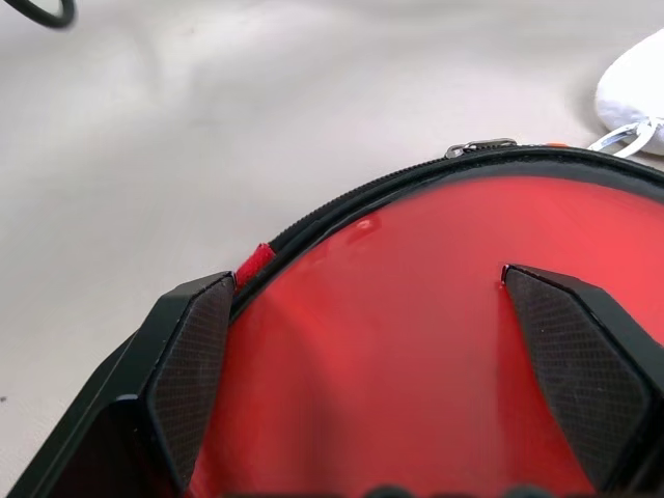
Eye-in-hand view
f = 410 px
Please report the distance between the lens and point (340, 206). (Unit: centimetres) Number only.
11.4
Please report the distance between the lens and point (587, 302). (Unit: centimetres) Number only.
7.3
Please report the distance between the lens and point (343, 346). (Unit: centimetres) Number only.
9.8
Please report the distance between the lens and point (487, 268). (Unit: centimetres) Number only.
10.7
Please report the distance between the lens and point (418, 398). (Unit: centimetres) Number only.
9.1
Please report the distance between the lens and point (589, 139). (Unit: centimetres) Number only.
16.0
